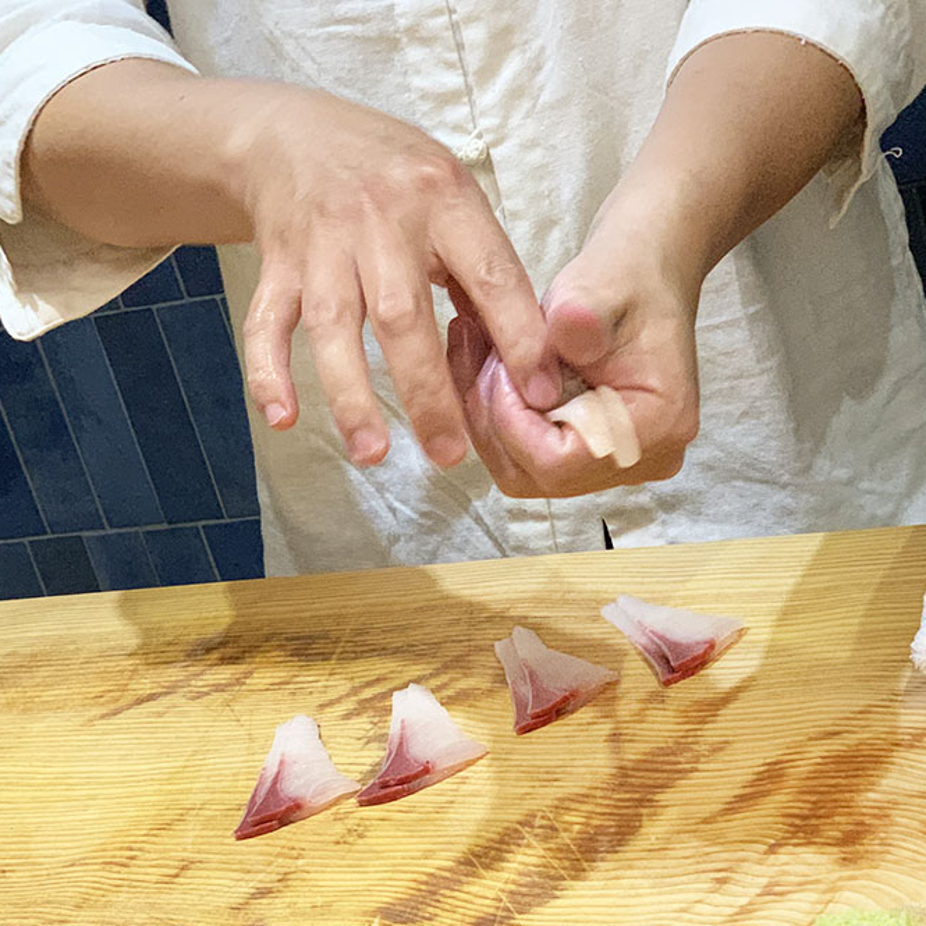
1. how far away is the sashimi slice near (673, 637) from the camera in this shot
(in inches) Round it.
38in
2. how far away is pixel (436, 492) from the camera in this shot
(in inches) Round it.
46in
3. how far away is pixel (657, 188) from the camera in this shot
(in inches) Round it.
35in
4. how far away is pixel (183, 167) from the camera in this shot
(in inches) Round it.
37in
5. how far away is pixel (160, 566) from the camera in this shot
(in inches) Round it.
78in
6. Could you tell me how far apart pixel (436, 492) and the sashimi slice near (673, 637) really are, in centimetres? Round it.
24cm
